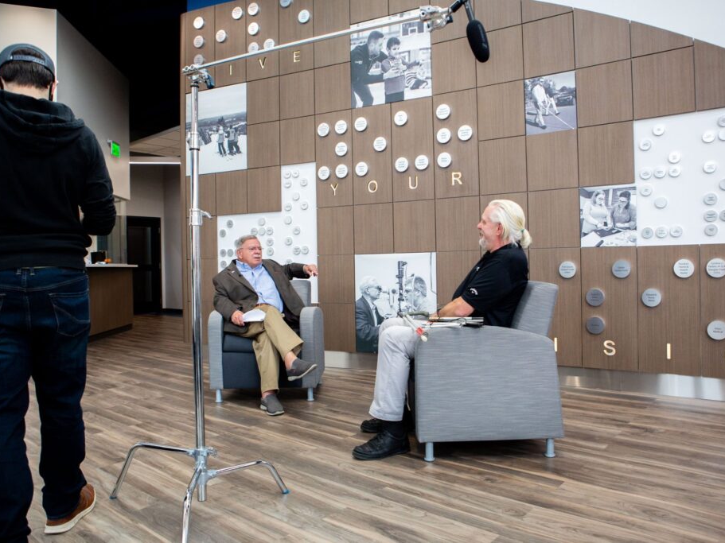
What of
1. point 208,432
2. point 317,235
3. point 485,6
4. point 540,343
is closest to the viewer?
point 540,343

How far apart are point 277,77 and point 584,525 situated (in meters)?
4.68

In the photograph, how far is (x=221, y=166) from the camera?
525cm

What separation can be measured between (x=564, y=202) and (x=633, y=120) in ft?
2.48

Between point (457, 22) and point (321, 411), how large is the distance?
3.39m

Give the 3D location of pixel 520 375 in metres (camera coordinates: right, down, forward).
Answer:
(0.75, 0.49, 2.24)

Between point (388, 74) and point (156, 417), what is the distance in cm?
344

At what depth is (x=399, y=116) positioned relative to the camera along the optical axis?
14.4 feet

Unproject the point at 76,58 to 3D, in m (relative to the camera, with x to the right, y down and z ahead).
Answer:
(-4.19, -3.13, 7.15)

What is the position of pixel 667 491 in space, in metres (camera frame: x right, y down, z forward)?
(1.23, 0.89, 1.89)

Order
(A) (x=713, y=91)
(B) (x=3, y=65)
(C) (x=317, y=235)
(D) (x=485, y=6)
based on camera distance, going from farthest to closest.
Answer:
(C) (x=317, y=235), (D) (x=485, y=6), (A) (x=713, y=91), (B) (x=3, y=65)

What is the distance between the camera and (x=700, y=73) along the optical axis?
10.8 feet

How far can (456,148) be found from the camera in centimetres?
414

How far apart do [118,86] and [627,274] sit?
28.6 feet

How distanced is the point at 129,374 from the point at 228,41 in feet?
11.8

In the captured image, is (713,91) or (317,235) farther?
(317,235)

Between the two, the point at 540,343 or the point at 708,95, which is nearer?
the point at 540,343

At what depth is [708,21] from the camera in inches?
129

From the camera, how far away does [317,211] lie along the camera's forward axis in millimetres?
4730

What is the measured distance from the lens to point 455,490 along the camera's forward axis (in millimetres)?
1949

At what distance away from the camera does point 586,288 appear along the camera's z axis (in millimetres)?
3675

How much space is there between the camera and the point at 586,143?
3.66 meters

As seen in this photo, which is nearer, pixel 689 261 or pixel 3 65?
pixel 3 65
